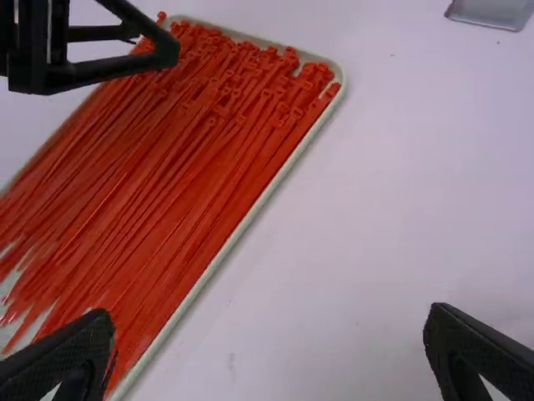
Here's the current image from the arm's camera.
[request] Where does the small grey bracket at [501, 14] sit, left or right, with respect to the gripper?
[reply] Right.
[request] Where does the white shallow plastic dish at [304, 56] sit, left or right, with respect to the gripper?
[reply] Right.
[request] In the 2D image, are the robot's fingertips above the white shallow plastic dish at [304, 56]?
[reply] No.
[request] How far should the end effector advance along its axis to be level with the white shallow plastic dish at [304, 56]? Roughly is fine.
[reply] 27cm.
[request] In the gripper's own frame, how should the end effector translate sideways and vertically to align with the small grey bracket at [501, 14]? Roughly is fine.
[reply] 20cm to the right, 10cm up.
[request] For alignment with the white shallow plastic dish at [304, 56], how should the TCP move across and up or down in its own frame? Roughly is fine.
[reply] 3cm to the right, 6cm up.
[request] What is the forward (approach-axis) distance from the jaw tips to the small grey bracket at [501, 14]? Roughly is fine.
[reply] 26cm.
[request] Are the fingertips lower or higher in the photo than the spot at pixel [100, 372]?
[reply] Higher.
